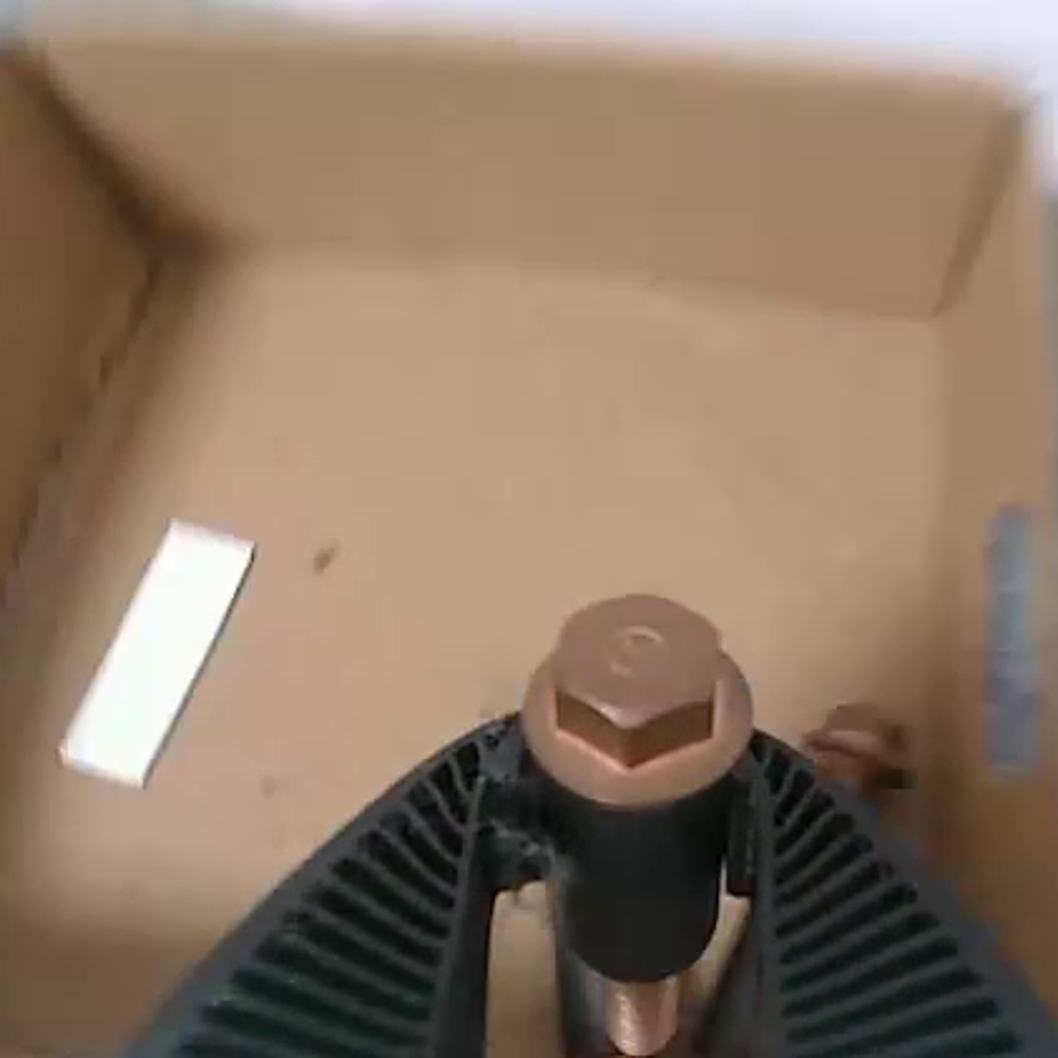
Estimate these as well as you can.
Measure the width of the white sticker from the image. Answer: 1.9 cm.
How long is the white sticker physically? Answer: 5.2 cm.
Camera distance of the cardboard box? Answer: 24.8 cm.
